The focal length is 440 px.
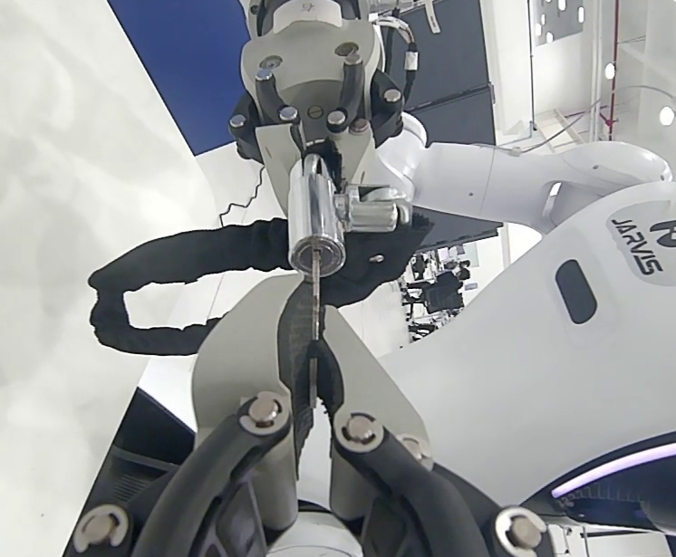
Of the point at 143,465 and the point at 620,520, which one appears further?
the point at 143,465

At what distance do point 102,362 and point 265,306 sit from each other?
343 mm

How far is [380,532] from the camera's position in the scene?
7.9 cm

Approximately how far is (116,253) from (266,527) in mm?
419

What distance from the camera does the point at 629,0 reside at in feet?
17.769

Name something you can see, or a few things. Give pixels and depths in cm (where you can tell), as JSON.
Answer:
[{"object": "chrome lock", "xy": [315, 218], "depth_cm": 15.3}, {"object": "thin key", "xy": [317, 310]}]

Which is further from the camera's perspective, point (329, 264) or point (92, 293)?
point (92, 293)

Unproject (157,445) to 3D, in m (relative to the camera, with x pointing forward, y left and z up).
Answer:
(0.858, 0.377, -0.347)

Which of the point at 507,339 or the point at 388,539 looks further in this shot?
the point at 507,339

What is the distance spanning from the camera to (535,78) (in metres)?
6.094

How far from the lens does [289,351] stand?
0.108 metres

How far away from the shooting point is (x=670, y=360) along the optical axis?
282 millimetres

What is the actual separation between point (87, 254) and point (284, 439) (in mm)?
393

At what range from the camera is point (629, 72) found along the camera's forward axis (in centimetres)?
581.6

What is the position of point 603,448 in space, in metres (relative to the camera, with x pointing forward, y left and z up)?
(0.303, -0.189, -0.121)

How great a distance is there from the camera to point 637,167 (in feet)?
1.481

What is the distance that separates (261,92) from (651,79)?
22.626 ft

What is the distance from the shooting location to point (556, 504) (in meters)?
0.358
